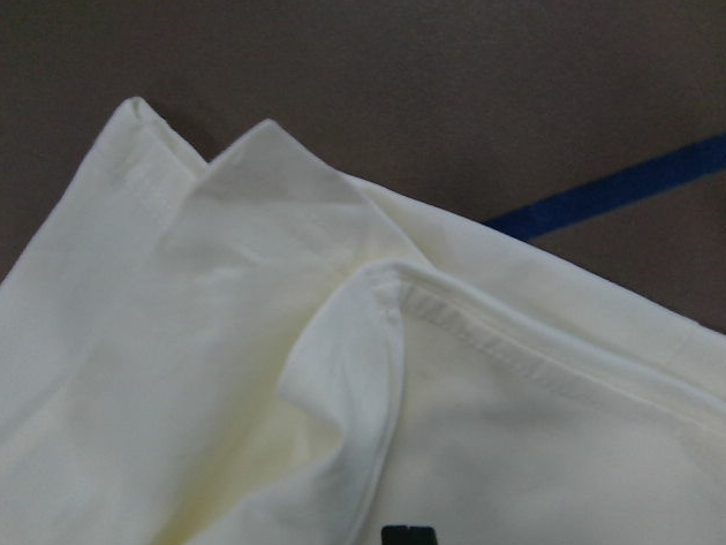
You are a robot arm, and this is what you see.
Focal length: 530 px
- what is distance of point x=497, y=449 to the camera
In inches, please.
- I'd estimate 6.2 inches.
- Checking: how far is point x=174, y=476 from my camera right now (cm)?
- Depth: 16.0 centimeters.
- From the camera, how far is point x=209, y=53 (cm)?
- I'd estimate 16.6 centimeters.
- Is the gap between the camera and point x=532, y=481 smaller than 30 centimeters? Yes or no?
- yes
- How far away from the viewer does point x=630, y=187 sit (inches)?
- The camera is 6.0 inches from point x=630, y=187.
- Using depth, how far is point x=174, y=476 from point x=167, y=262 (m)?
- Roughly 0.064 meters in a straight line.
